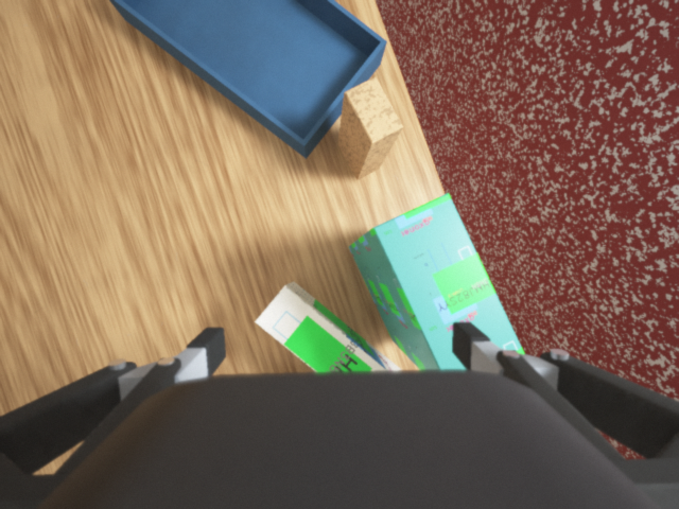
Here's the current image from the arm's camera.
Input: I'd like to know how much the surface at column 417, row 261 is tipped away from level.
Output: 0 deg
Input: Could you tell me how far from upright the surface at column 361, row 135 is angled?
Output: 1 deg
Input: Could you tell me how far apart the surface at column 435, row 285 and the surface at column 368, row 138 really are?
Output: 4.5 inches
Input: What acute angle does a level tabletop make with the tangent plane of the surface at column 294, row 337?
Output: 0 deg
